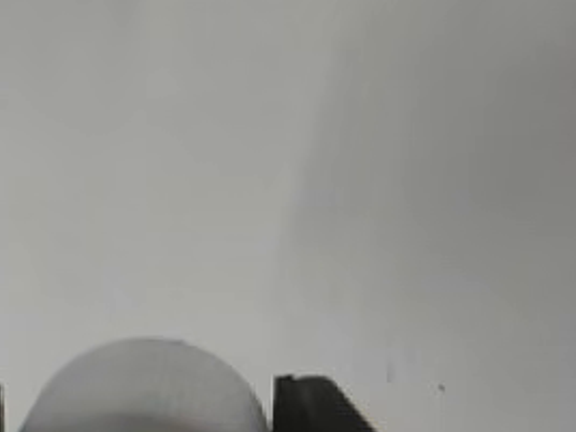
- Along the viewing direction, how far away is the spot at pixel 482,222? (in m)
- 0.161 meters
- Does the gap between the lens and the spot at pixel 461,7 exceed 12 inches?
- No
